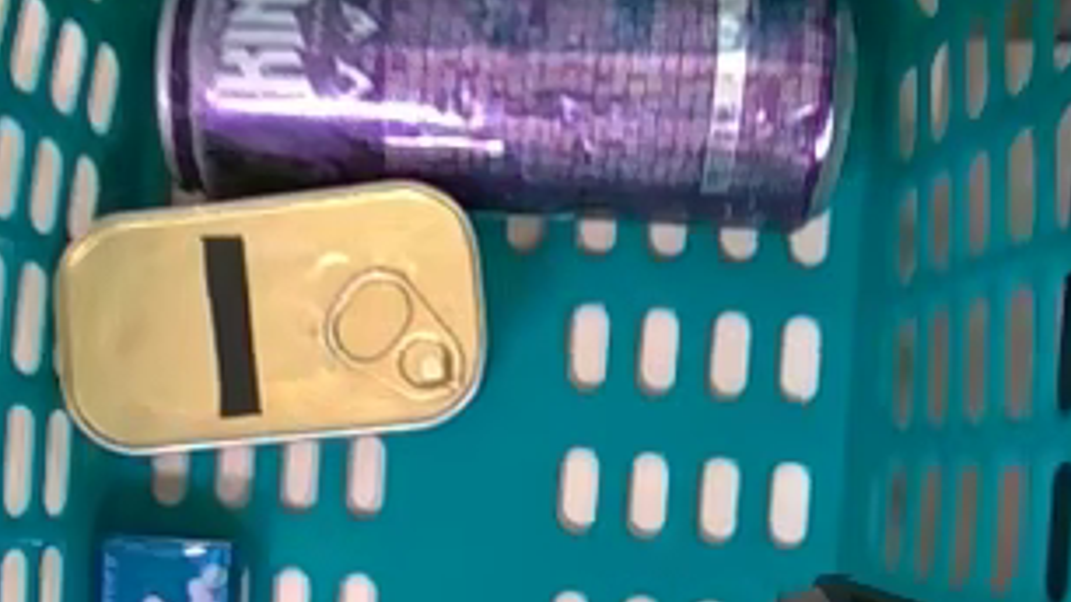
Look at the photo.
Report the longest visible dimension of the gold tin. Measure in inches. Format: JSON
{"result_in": 3.9}

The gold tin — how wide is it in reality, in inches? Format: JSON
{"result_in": 2.2}

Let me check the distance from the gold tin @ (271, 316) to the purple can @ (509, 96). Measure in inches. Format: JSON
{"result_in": 2.9}

